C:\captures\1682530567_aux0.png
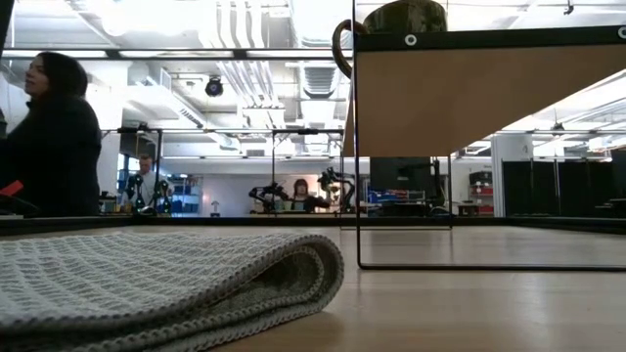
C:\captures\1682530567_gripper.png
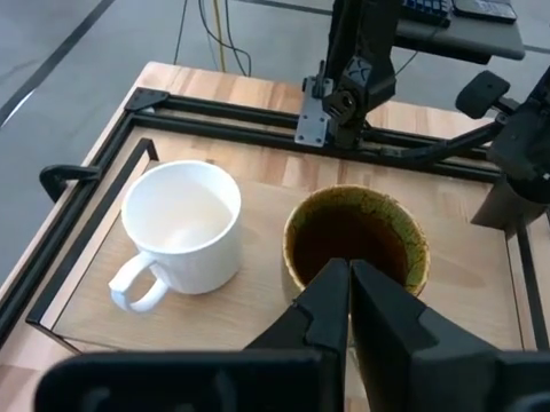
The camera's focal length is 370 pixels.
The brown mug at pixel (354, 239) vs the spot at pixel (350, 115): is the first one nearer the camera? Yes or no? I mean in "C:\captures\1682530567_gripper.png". Yes.
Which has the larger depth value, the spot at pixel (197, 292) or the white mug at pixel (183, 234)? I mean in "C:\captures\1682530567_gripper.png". spot at pixel (197, 292)
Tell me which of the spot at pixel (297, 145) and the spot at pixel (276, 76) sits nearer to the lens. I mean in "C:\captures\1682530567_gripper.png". spot at pixel (297, 145)
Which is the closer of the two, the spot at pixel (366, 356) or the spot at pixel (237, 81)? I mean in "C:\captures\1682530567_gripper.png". spot at pixel (366, 356)
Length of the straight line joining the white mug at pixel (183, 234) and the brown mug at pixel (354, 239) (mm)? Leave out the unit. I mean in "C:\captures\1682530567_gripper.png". 134
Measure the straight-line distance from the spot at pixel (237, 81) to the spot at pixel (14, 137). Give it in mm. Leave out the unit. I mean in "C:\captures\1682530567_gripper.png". 1515
